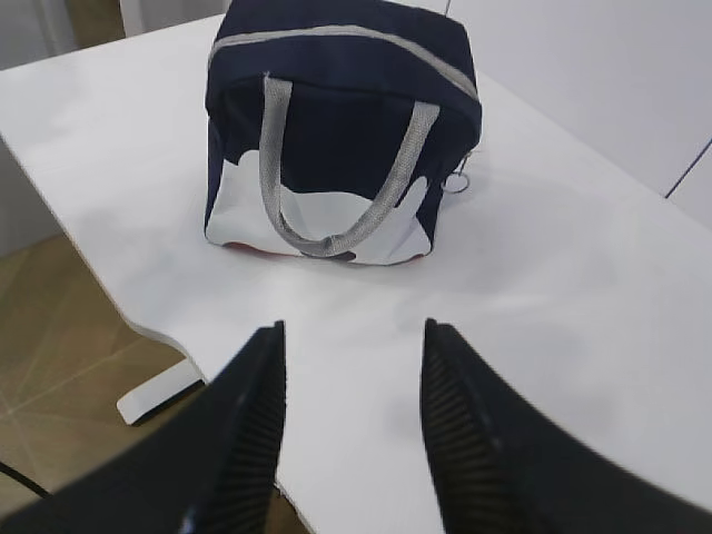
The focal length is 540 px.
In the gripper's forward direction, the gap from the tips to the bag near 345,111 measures 31.2 cm.
